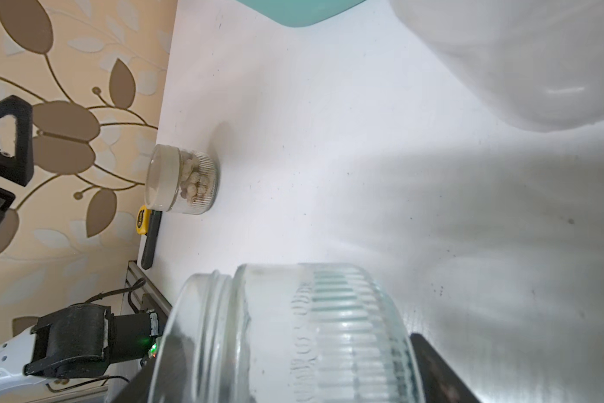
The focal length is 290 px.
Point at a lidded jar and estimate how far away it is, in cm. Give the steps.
Pixel: (182, 178)
Edges: (177, 212), (186, 151)
Apparent size = √((186 − 177)² + (212 − 151)²) = 62 px
True size ≈ 7.5 cm
Distance = focal length × true size / apparent size = 290 × 7.5 / 62 = 35.1 cm
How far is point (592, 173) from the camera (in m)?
0.115
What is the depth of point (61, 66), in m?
0.653
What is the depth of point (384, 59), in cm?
20.1
